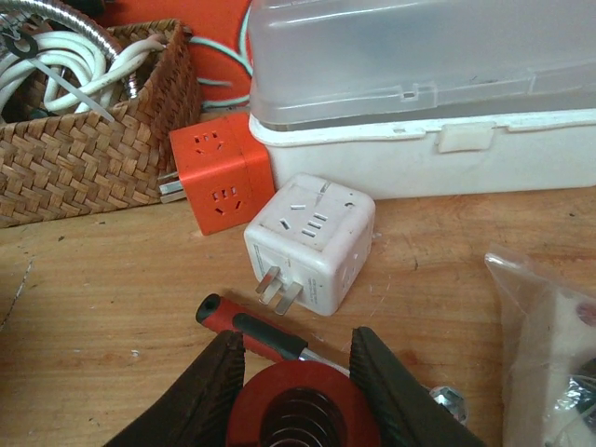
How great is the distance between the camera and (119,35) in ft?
1.175

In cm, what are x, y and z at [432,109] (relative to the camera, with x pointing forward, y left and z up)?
(21.6, -8.3, 6.7)

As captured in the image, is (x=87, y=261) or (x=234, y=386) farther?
(x=87, y=261)

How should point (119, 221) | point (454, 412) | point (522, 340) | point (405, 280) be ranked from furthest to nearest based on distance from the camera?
point (119, 221) → point (405, 280) → point (522, 340) → point (454, 412)

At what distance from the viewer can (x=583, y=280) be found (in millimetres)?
221

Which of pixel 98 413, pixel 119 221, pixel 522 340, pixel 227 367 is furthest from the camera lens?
pixel 119 221

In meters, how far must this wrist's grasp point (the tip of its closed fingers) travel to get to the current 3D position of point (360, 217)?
0.113

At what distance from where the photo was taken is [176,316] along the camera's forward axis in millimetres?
228

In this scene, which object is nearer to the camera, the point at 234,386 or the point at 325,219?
the point at 234,386

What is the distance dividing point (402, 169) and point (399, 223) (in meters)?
0.040

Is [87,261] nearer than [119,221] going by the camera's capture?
Yes

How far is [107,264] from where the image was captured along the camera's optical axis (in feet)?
0.850

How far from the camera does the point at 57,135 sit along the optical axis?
0.752 feet

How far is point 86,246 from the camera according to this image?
0.897ft

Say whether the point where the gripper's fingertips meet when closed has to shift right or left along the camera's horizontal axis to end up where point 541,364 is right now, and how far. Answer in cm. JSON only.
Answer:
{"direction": "right", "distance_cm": 10.5}

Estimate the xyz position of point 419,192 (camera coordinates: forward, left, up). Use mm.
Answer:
(268, -93, 22)

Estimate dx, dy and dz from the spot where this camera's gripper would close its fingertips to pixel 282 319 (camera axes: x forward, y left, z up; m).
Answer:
(0.124, 0.008, -0.027)

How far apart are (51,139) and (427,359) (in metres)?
0.266

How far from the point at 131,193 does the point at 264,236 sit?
0.130 meters

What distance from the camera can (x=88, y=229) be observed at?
0.284m

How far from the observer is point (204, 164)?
0.760 feet

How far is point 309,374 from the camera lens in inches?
3.14

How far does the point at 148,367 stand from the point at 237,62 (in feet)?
1.026

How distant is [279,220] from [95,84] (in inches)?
6.41

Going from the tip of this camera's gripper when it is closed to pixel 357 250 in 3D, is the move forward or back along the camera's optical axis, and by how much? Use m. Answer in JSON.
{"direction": "forward", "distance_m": 0.109}

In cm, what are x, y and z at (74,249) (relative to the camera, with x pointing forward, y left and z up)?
(27.2, 16.7, -2.1)

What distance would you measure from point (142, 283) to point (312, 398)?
0.200m
